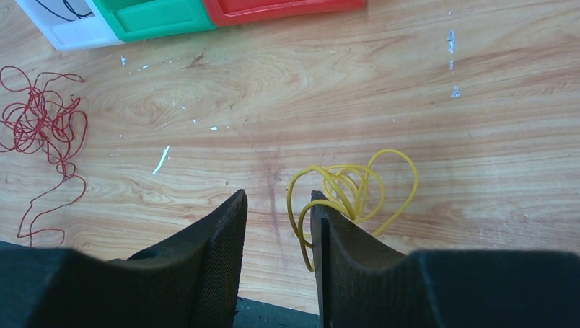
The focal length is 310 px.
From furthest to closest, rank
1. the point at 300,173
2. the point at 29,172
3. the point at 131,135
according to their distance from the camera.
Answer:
the point at 29,172 > the point at 131,135 > the point at 300,173

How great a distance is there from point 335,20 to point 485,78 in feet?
0.36

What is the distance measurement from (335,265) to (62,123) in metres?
0.45

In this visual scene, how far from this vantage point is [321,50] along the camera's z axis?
229 mm

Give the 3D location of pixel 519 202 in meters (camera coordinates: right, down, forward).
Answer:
(0.124, 0.021, 0.165)

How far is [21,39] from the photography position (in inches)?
18.91

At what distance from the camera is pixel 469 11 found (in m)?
0.18

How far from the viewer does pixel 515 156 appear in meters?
0.17

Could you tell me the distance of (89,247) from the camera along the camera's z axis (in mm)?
348

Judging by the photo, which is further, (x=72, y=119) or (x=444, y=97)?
(x=72, y=119)

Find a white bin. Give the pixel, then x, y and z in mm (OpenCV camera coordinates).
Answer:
(61, 28), at (-247, -147, 331)

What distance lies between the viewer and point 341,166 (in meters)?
0.21

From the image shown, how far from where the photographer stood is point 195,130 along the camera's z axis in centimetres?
28.4

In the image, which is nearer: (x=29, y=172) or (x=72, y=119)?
(x=72, y=119)

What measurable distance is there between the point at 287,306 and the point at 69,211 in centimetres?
30.6

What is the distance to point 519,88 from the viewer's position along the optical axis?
169mm

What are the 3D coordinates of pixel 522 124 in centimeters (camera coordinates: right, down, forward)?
(12.7, -2.2, 16.7)

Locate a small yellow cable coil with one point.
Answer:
[354, 190]

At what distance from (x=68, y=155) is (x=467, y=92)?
434 millimetres
